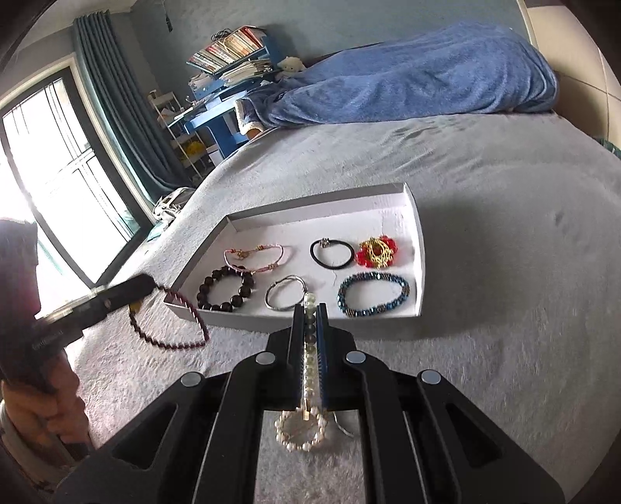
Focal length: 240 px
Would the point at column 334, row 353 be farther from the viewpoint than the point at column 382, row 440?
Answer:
Yep.
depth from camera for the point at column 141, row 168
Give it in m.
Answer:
1.497
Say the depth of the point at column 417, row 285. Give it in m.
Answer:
0.193
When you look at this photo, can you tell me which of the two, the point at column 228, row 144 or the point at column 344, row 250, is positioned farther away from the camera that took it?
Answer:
point at column 228, row 144
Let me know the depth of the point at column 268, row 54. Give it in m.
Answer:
1.159
